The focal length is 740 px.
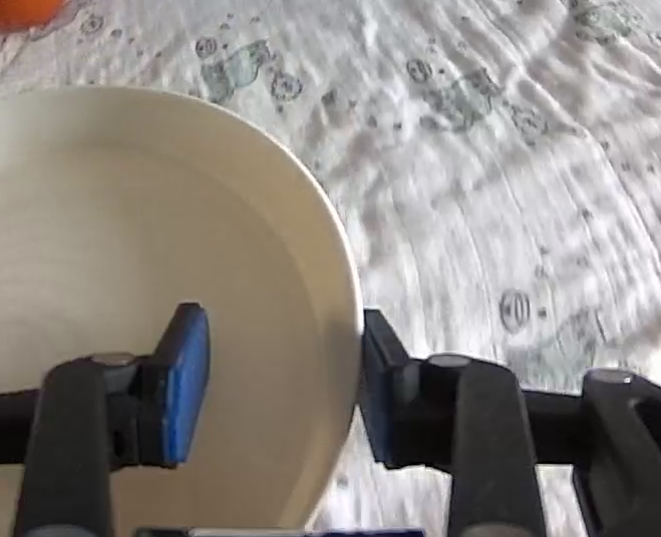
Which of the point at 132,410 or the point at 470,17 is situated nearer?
the point at 132,410

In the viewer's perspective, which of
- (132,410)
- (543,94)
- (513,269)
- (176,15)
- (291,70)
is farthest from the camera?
(176,15)

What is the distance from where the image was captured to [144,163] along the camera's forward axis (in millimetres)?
189

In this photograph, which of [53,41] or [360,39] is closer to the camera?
[360,39]

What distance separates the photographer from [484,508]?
0.220ft

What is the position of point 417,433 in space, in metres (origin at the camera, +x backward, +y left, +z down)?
(-0.106, -0.013, 0.024)

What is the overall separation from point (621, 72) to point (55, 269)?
10.30 inches

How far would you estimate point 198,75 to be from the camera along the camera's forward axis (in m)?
0.343

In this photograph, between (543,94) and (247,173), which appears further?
(543,94)

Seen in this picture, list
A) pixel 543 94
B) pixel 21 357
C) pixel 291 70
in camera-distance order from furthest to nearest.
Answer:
pixel 291 70, pixel 543 94, pixel 21 357

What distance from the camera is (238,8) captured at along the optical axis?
14.69 inches

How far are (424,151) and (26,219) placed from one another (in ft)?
0.541

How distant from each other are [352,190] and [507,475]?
221 millimetres

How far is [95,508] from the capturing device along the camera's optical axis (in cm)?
6.5

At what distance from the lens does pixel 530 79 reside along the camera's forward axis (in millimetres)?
320

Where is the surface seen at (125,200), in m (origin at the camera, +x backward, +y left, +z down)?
(-0.187, 0.052, -0.017)

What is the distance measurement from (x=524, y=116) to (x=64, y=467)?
0.273 m

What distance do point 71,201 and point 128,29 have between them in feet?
0.716

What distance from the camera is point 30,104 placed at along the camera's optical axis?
191 mm

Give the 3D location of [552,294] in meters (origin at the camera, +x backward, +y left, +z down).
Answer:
(-0.253, -0.077, 0.010)

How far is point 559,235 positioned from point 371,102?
10.3 centimetres

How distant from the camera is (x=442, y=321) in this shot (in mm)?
249

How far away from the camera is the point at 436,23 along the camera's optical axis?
0.350m
